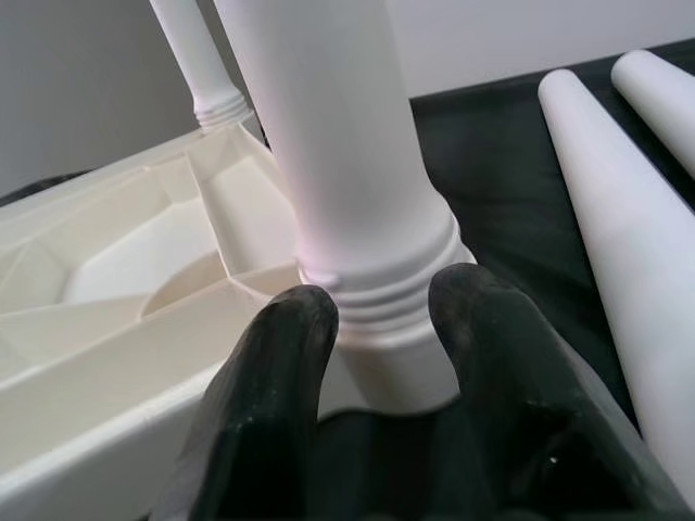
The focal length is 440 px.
line length the surface at (291, 33) to the surface at (553, 332) ... 7.2 centimetres
the surface at (301, 293)–the surface at (307, 129) distance ... 3.6 centimetres
the surface at (285, 328) / the surface at (356, 437) distance ... 7.9 centimetres
the surface at (356, 437) depth value ... 13.8 centimetres
the surface at (307, 129) depth from viewpoint ... 9.6 centimetres
viewer distance to the surface at (285, 328) ... 7.5 centimetres
